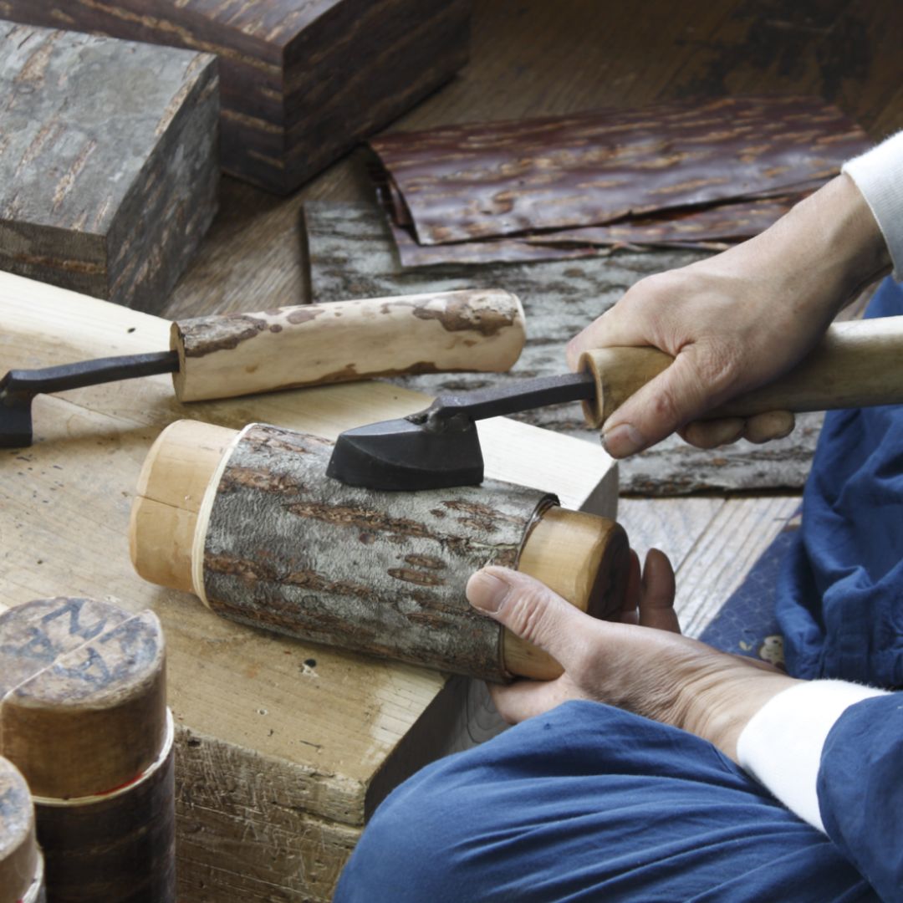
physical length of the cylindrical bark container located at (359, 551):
18cm
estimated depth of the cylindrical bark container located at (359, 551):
71cm
